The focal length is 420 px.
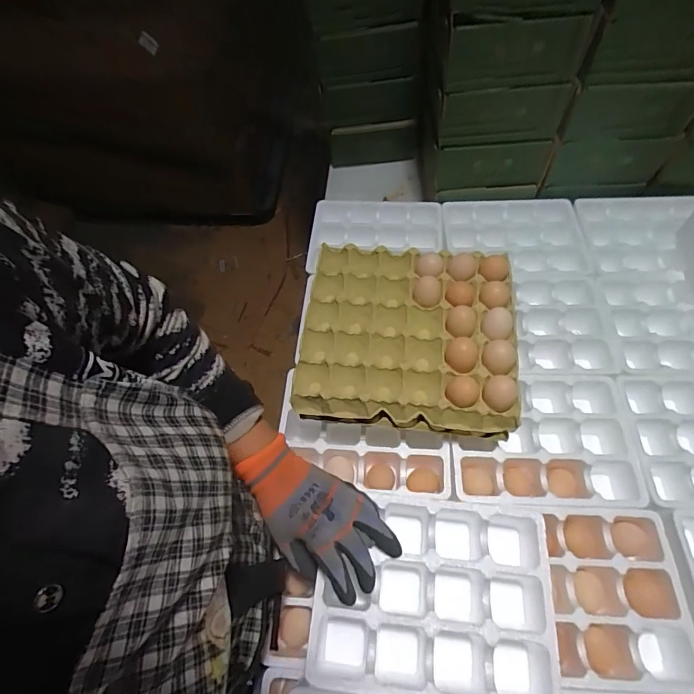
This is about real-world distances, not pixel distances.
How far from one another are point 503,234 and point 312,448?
20.23 inches

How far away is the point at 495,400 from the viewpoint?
53.7 centimetres

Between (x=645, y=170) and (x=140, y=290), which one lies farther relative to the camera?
(x=645, y=170)

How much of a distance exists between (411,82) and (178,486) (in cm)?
87.8

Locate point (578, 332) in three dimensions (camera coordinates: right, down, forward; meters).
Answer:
(0.363, -0.022, 0.666)

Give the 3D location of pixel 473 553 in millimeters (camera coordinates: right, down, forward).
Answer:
(139, 226, 465)

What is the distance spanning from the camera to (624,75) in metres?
0.65

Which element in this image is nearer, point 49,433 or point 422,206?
point 49,433

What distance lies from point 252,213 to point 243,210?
0.04m

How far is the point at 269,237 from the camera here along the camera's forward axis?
1892mm

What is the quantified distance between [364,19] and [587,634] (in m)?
0.99

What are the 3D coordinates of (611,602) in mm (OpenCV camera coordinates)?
(311, 300, 499)

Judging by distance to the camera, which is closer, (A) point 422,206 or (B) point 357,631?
(B) point 357,631

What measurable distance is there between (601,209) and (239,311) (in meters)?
1.29

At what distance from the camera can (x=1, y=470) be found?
19.0 centimetres

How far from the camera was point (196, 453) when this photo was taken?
0.29 meters

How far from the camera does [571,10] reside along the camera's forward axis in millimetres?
569

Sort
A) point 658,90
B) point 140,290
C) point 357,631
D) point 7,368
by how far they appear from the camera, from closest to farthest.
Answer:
1. point 7,368
2. point 140,290
3. point 357,631
4. point 658,90

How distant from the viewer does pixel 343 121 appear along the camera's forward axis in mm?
920

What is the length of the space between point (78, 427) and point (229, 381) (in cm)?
22.7

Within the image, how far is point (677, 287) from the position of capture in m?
0.69

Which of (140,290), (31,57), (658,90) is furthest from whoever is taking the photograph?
(31,57)

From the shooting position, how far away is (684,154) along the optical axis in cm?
73.2
